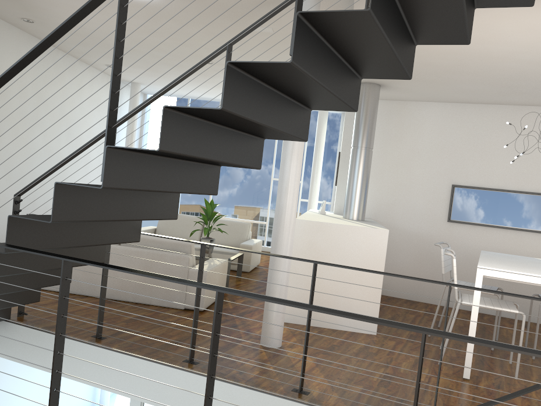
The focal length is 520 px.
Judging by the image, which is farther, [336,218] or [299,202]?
[299,202]

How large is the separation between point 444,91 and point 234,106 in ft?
12.3

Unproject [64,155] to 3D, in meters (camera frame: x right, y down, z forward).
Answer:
(-2.58, -0.59, 6.54)

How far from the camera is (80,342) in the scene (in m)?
3.24

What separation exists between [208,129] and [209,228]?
11.4 ft

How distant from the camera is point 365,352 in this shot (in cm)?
359

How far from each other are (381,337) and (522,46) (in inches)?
91.7

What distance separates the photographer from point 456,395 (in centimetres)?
295

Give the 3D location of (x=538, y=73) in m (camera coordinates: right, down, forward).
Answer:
(2.11, -1.02, 4.05)

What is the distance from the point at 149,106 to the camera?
8882 millimetres

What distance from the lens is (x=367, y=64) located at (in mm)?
2287

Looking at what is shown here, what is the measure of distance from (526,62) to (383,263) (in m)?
1.83

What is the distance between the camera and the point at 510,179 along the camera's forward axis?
210 inches

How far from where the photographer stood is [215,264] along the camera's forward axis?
179 inches

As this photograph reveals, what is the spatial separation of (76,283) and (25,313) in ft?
2.56

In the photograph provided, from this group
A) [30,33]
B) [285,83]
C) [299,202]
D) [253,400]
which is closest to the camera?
[285,83]

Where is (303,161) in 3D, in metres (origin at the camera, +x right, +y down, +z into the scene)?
(0.55, -0.69, 8.54)

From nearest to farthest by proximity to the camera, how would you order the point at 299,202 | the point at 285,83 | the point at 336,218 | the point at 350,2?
the point at 285,83 < the point at 350,2 < the point at 336,218 < the point at 299,202

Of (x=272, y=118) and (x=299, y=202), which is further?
(x=299, y=202)

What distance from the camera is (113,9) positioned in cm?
438

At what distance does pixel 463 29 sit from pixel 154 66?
497cm

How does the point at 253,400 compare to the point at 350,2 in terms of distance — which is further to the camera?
the point at 350,2

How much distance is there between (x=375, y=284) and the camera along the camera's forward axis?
160 inches
